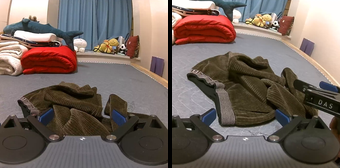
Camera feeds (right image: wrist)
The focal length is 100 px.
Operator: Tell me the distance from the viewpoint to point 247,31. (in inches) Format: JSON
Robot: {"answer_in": 51.4}
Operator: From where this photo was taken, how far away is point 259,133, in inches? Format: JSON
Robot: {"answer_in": 9.8}
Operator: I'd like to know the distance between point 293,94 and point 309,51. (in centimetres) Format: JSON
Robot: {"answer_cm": 127.7}
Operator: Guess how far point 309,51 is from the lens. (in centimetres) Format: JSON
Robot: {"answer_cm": 128.7}
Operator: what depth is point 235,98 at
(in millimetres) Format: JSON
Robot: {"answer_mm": 287}
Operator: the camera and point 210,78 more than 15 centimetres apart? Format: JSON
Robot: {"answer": true}
